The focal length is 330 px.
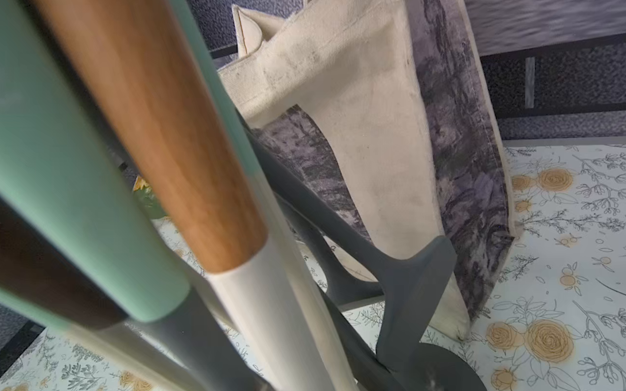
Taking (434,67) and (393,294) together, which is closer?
(393,294)

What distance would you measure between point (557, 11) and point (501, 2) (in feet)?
0.213

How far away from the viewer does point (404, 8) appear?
0.672 ft

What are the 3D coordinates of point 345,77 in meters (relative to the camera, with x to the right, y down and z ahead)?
(0.025, -0.078, 0.240)

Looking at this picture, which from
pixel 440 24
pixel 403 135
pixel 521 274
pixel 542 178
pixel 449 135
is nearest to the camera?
pixel 403 135

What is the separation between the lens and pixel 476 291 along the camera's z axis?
321mm

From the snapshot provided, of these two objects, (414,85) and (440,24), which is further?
(440,24)

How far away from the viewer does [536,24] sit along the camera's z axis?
39.3 centimetres

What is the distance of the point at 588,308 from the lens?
0.918ft

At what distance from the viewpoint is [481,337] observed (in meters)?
0.307

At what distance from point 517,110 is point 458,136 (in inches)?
9.36

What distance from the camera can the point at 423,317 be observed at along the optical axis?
0.194m

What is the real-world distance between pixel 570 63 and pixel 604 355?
0.336 m

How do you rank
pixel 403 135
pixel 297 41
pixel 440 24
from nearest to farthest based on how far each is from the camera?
pixel 297 41, pixel 403 135, pixel 440 24

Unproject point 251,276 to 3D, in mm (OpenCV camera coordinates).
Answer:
(-12, 16, 69)

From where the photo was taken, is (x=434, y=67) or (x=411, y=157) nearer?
(x=411, y=157)

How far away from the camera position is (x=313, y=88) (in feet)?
0.802

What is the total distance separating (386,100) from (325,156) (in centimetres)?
8.6

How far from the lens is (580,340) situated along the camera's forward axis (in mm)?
266

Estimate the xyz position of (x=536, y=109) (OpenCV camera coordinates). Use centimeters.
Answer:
(33.1, -11.9, 45.5)

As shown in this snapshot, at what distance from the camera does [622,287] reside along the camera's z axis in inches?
10.90

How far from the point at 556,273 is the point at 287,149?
30.4 cm

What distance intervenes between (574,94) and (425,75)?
0.290 m
